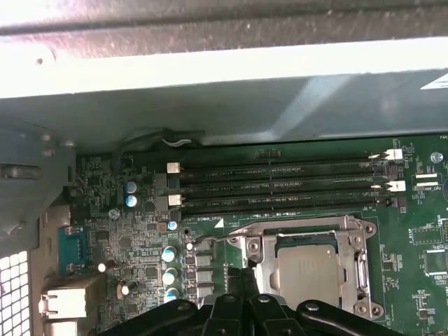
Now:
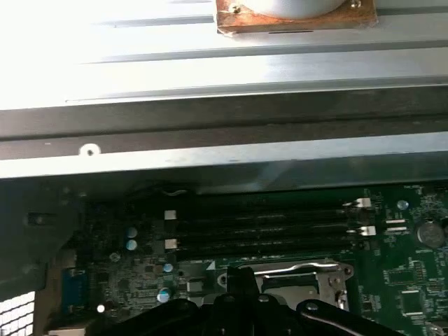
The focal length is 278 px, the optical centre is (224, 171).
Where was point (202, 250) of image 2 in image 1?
[209, 207]
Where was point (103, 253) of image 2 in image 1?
[101, 210]
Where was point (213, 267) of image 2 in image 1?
[222, 225]
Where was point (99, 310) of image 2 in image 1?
[100, 269]
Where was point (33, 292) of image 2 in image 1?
[24, 252]
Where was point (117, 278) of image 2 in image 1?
[118, 236]
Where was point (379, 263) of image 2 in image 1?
[405, 221]
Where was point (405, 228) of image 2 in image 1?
[437, 183]
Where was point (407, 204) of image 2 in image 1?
[441, 156]
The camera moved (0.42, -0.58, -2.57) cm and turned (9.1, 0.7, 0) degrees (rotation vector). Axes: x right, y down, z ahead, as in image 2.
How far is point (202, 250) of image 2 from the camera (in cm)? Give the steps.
In image 1: (209, 207)
Lens distortion: small
Corrected for the turn = (209, 207) rotated by (-9.1, -0.7, 0) degrees = (205, 253)
Disparity in x = 205 - 202 = 3 px, too small to triangulate
Depth ≈ 21.0 cm
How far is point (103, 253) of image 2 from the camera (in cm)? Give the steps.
In image 1: (101, 210)
Lens distortion: small
Corrected for the turn = (101, 210) rotated by (-9.1, -0.7, 0) degrees = (92, 257)
Disparity in x = 92 - 103 = -11 px
Pixels from centre = 92 - 224 = -132 px
Depth = (focal length * move right - pixels from centre * move ahead) / disparity = (278 * 0.42 - (-132) * (-2.57)) / (-11) = (116.76 - 339.24) / (-11) = -222.48 / (-11) = 20.2 cm
